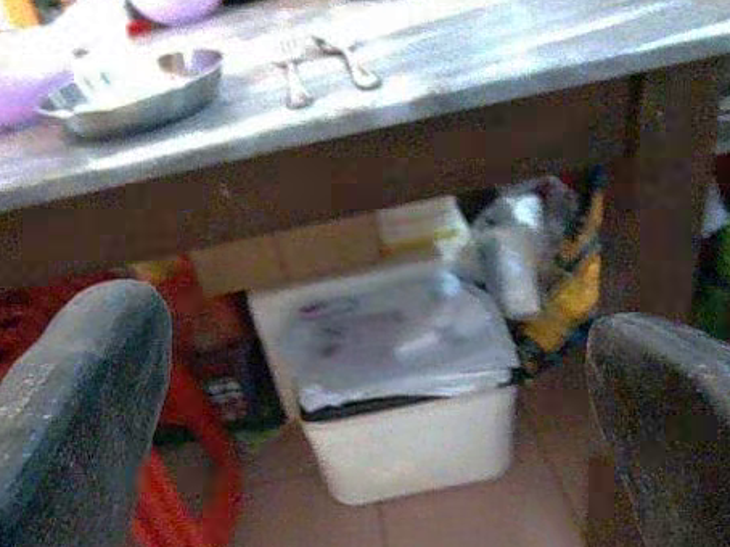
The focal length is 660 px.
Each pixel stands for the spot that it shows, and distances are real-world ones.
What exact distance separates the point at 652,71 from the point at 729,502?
475 mm

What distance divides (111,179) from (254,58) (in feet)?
0.771

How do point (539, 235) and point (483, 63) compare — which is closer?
point (483, 63)

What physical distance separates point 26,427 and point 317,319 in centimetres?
96.8

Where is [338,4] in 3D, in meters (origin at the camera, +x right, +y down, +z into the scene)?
(-0.033, -0.329, 0.800)

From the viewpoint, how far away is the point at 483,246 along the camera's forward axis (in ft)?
3.479

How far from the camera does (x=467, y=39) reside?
554 millimetres

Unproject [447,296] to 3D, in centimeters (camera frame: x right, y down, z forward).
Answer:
(12.6, 3.6, 101.2)

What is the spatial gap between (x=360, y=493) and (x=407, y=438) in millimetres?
144

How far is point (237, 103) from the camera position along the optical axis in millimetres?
513

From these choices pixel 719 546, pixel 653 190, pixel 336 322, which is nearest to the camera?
pixel 719 546

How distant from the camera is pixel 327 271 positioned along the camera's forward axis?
1.085 metres

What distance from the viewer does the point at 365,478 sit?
40.22 inches

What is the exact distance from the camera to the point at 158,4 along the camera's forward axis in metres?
0.858

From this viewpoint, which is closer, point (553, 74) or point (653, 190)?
point (553, 74)

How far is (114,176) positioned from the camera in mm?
455

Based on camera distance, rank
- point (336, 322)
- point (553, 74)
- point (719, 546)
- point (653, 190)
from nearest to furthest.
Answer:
1. point (719, 546)
2. point (553, 74)
3. point (653, 190)
4. point (336, 322)

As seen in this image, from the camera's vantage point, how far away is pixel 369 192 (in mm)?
518

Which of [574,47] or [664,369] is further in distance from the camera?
[574,47]

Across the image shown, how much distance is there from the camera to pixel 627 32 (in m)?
0.494

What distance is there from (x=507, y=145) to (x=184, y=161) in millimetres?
242

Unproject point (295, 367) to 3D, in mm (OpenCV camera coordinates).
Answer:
(-102, 136, 944)

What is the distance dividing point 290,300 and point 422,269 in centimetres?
22.1
